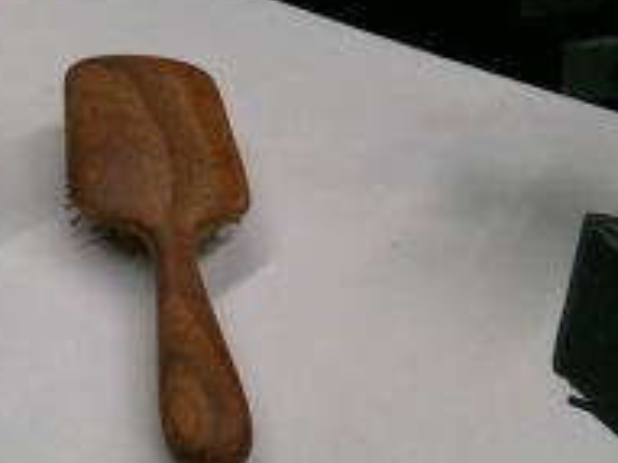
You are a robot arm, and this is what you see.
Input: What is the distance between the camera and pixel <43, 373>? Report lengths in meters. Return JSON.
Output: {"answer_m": 0.245}
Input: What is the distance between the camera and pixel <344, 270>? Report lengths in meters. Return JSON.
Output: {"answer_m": 0.341}
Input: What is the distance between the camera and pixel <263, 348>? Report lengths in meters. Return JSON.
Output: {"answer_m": 0.285}
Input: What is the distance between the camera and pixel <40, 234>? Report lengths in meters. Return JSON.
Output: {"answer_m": 0.307}
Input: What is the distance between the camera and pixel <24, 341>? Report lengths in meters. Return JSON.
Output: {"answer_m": 0.255}
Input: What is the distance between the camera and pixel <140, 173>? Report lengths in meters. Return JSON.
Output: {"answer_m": 0.295}
